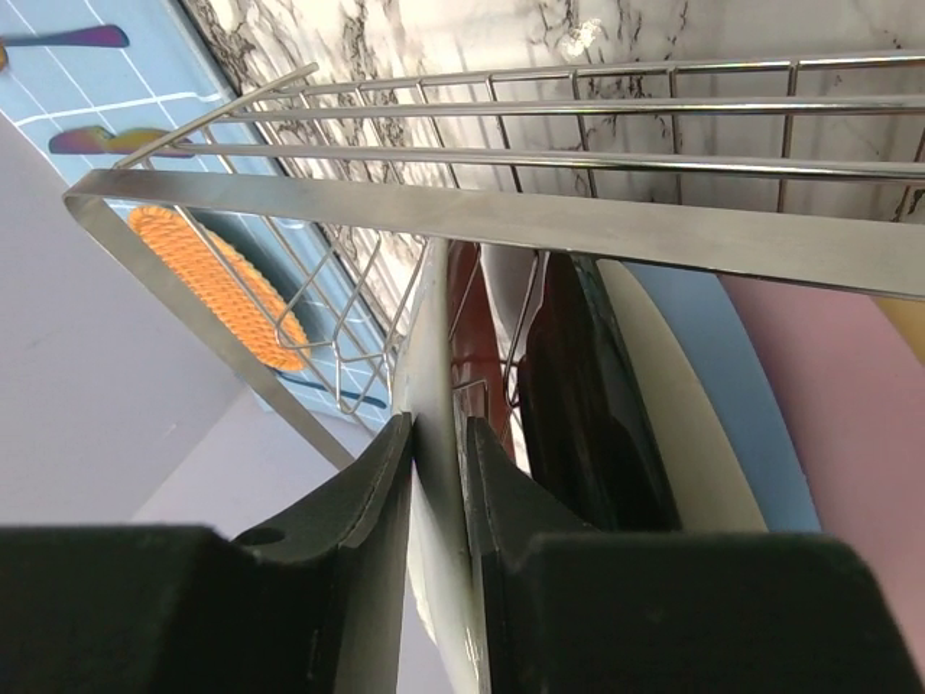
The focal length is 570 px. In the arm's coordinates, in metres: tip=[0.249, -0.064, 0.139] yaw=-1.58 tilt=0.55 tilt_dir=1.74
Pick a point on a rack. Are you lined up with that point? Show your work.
Rack: at (557, 129)
Spot straight below the gripper: (625, 162)
Error right in the picture: about -0.028 m
Error up in the picture: about 0.004 m
Picture right, in the arm's axes = (cos(yaw), sin(yaw)) = (cos(-1.58), sin(-1.58)) = (-0.009, -1.000)
Picture up, in the arm's axes = (-sin(yaw), cos(yaw)) = (1.000, -0.009)
Move = error right * picture right + error up * picture up = -0.028 * (-0.009, -1.000) + 0.004 * (1.000, -0.009) = (0.004, 0.028) m
New position = tip + move = (0.249, -0.064) + (0.004, 0.028) = (0.253, -0.036) m
Length of the move = sqrt(0.004^2 + 0.028^2) = 0.028 m
Lined up (within 0.02 m)? 0.028 >= 0.02, so no
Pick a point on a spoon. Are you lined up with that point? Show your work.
Spoon: at (97, 36)
Spot straight below the gripper: (625, 162)
Error right in the picture: about -0.308 m
Error up in the picture: about -0.024 m (measured in the arm's xy plane; from this camera angle, the point appears above the landing spot)
Picture right, in the arm's axes = (cos(yaw), sin(yaw)) = (cos(-1.58), sin(-1.58)) = (-0.009, -1.000)
Picture up, in the arm's axes = (-sin(yaw), cos(yaw)) = (1.000, -0.009)
Move = error right * picture right + error up * picture up = -0.308 * (-0.009, -1.000) + (-0.024) * (1.000, -0.009) = (-0.021, 0.308) m
New position = tip + move = (0.249, -0.064) + (-0.021, 0.308) = (0.228, 0.244) m
Length of the move = sqrt((-0.021)^2 + 0.308^2) = 0.309 m
Lined up (within 0.02 m)? 0.309 >= 0.02, so no
